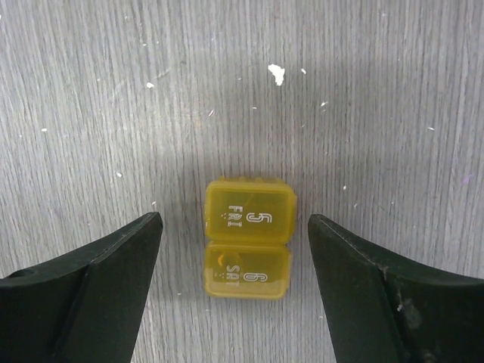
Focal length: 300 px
the yellow pill box located at (247, 211)_width (centimetres) = 4.1
